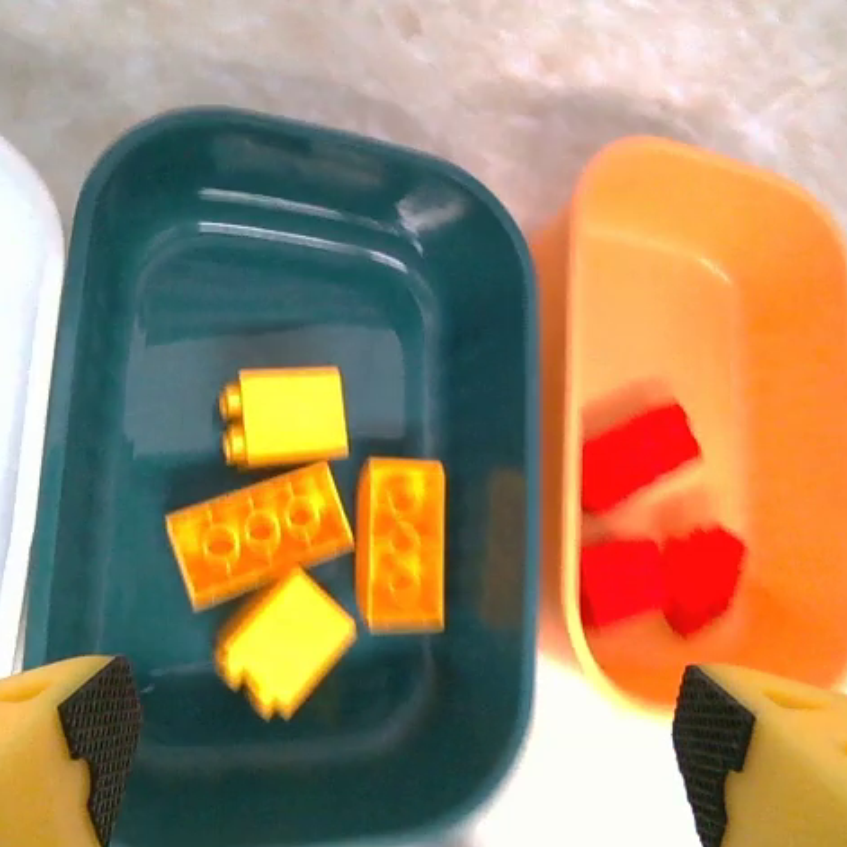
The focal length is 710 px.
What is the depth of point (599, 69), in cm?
38.6
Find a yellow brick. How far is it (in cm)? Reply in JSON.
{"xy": [283, 642], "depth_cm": 25.2}
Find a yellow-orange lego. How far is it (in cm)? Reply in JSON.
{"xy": [243, 538], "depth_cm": 26.3}
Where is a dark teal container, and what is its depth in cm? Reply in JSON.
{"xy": [243, 241], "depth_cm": 29.7}
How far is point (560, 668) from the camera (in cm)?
32.9
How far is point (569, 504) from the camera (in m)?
0.266
